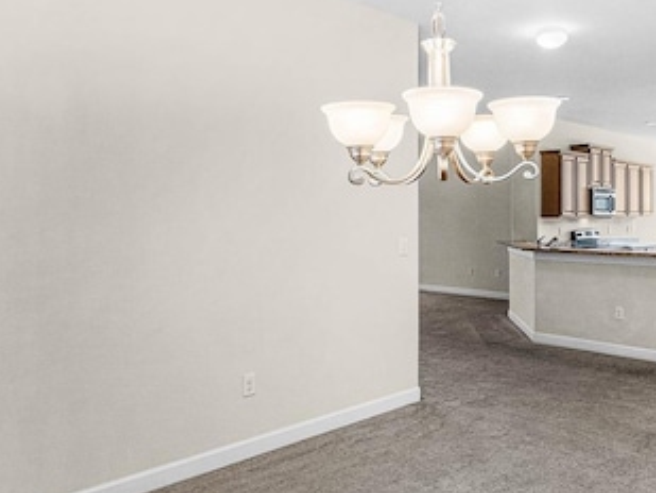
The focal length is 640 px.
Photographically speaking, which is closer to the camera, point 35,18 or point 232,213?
point 35,18

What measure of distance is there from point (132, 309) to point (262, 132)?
3.61ft

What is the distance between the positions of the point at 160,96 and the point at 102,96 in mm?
259

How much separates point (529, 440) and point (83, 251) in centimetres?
249

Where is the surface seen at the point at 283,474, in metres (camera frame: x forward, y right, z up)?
(3.30, -0.19, -1.11)

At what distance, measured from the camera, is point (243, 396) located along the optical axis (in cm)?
351

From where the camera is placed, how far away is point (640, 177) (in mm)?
9852

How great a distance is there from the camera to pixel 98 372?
10.0 ft

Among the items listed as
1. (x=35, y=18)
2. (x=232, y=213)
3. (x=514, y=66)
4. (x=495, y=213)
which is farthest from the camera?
(x=495, y=213)

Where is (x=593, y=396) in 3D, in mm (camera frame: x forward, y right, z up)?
(4332, 1878, -1060)

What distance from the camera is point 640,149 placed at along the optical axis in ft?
33.7

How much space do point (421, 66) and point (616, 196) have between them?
5162 millimetres

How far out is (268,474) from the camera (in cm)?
332

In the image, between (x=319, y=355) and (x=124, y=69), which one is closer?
(x=124, y=69)

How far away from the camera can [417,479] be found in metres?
3.16

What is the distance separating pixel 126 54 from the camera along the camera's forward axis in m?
3.06

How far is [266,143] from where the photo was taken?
139 inches

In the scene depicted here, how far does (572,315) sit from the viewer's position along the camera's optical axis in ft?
19.5

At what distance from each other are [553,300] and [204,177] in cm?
408

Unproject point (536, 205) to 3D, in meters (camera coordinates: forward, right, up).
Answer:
(8.65, 2.94, 0.58)

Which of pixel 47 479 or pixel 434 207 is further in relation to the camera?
pixel 434 207

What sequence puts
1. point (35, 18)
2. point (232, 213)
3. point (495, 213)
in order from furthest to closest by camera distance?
point (495, 213), point (232, 213), point (35, 18)

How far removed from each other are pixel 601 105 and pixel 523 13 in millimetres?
3797
